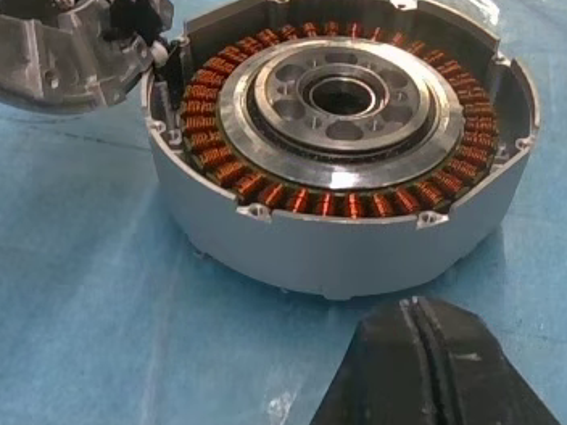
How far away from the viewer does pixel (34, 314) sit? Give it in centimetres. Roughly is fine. Approximately 15 cm
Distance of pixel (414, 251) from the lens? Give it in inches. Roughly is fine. Approximately 5 in
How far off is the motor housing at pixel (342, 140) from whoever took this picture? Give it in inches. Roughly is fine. Approximately 6 in
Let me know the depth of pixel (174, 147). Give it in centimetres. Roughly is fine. Approximately 15 cm
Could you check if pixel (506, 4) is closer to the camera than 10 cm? Nope
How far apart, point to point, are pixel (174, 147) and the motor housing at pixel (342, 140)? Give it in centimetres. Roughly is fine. Approximately 4 cm
